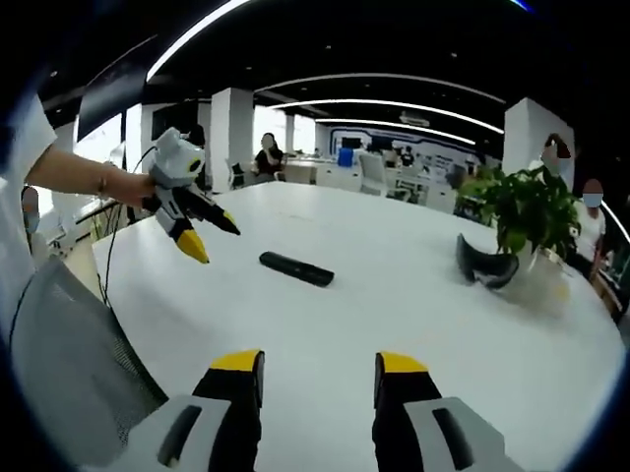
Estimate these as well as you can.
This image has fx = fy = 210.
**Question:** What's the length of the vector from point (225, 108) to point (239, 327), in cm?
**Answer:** 391.0 cm

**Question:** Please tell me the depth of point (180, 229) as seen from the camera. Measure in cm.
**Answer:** 22.2 cm

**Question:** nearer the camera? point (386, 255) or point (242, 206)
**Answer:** Point (386, 255)

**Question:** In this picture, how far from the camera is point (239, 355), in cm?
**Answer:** 9.2 cm

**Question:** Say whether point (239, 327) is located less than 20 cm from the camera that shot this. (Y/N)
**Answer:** N

